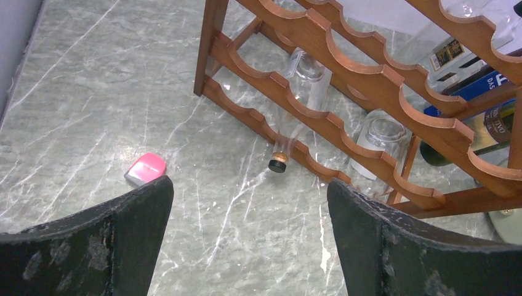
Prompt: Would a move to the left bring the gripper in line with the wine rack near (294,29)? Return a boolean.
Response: False

